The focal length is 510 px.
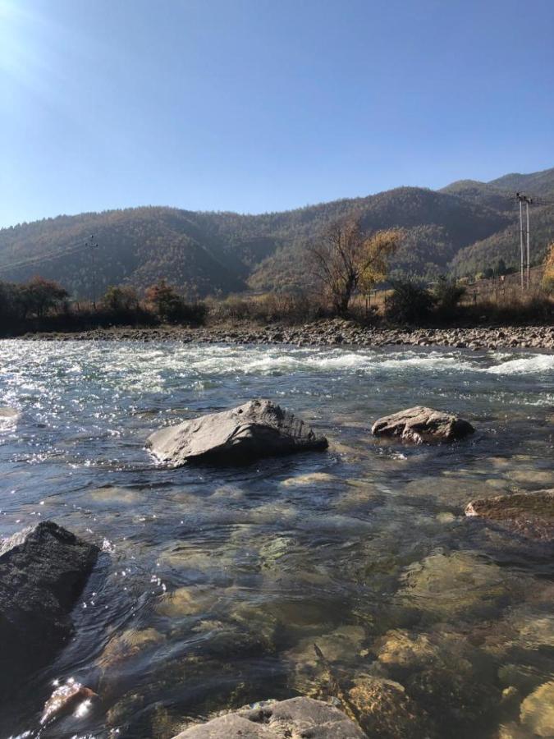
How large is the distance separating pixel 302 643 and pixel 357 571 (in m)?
1.00

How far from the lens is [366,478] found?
20.7ft

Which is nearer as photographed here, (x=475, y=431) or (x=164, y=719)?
(x=164, y=719)

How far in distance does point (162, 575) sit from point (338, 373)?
514 inches

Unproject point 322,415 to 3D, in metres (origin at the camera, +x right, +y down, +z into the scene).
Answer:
(0.91, 0.92, 10.35)

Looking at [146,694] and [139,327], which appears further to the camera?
[139,327]

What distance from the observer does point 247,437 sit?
7.16 metres

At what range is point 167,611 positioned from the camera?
3541mm

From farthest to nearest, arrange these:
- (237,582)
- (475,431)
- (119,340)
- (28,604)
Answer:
(119,340), (475,431), (237,582), (28,604)

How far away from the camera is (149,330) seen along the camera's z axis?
158ft

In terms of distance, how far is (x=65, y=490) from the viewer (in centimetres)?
617

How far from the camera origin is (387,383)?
14234 millimetres

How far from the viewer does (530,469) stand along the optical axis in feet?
21.1

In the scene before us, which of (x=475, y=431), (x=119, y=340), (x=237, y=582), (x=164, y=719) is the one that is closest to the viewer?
(x=164, y=719)

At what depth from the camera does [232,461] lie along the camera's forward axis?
7102 millimetres

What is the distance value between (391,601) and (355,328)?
1360 inches

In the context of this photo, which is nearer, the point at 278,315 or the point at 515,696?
the point at 515,696

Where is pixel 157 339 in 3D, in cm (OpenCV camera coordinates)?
(-918, -230, 3938)

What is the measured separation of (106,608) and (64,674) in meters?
0.71

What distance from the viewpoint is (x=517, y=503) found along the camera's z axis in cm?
499

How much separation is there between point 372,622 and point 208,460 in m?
4.09

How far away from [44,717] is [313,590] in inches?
73.0

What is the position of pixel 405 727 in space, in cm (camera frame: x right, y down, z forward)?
(61, 170, 244)
